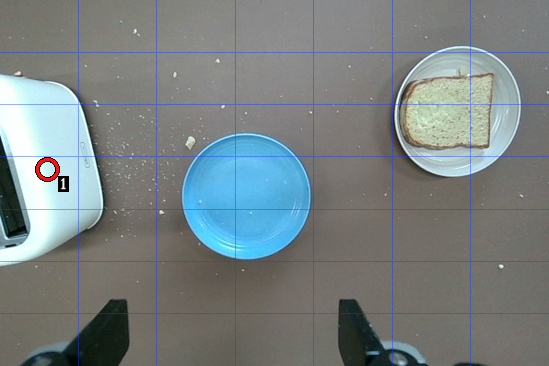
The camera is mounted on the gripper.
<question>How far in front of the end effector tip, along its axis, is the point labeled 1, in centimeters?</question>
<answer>26</answer>
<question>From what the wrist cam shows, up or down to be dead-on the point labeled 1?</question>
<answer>up</answer>
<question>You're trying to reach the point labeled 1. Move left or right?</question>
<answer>left</answer>
